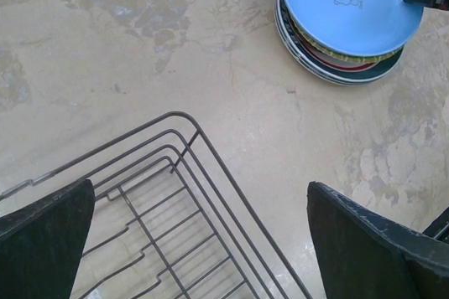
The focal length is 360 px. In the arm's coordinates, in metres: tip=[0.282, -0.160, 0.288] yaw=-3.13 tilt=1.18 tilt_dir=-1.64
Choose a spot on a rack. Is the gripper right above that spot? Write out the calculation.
Rack: pixel (184, 265)
Spot straight below the gripper: (156, 230)
Gap right in the picture ≈ 0.033 m
Gap up in the picture ≈ -0.037 m
Picture right, in the arm's axes = (cos(yaw), sin(yaw)) = (cos(-3.13), sin(-3.13)) = (-1.000, -0.012)
Picture up, in the arm's axes = (-sin(yaw), cos(yaw)) = (0.012, -1.000)
Move = gap right · picture right + gap up · picture up = 0.033 · (-1.000, -0.012) + (-0.037) · (0.012, -1.000) = (-0.033, 0.037) m
Goal = tip + move = (0.282, -0.160) + (-0.033, 0.037) = (0.249, -0.123) m
Length of the move = √((-0.033)² + 0.037²) = 0.050 m
Lined up (within 0.02 m)? 0.050 ≥ 0.02, so no
